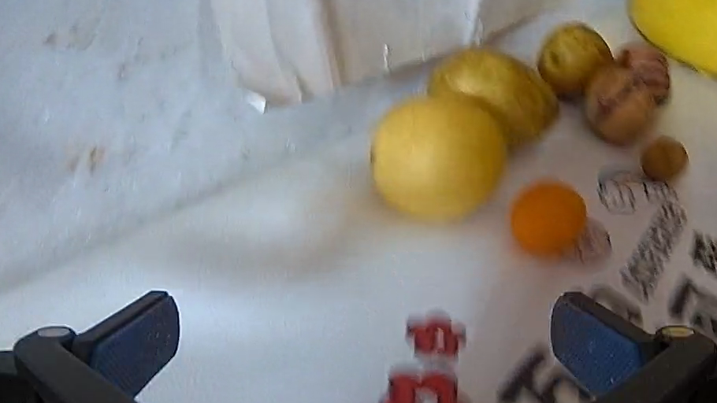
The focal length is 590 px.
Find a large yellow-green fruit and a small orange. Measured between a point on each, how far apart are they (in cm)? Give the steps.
Large yellow-green fruit: at (440, 151), depth ≈ 24.0 cm
Small orange: at (549, 215), depth ≈ 24.0 cm
Gap across the image ≈ 5.5 cm
Depth gap = 24.0 − 24.0 = 0.0 cm
Total distance = √(gap across the image² + depth gap²) = √(5.5² + 0.0²) = 5.5 cm
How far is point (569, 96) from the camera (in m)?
0.379
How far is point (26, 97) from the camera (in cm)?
17.2
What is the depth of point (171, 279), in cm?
20.8
